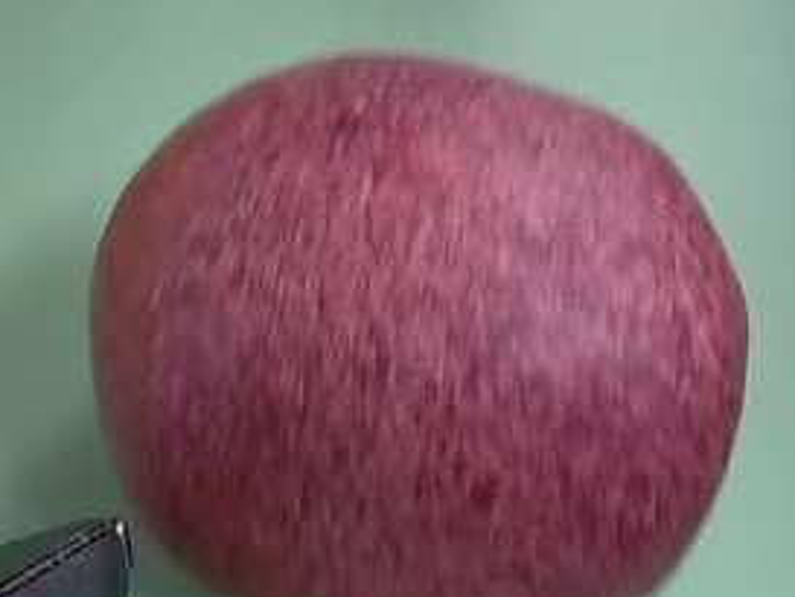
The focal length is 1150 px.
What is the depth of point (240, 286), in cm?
9.0
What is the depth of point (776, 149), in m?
0.162
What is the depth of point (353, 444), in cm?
9.0
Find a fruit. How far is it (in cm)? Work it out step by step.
Pixel: (420, 435)
Endpoints: (94, 280), (733, 440)
Size in the image = √((733 − 94)² + (440 − 280)²) = 659 px
True size ≈ 5.6 cm
Distance = focal length × true size / size in the image = 1150 × 5.6 / 659 = 9.8 cm
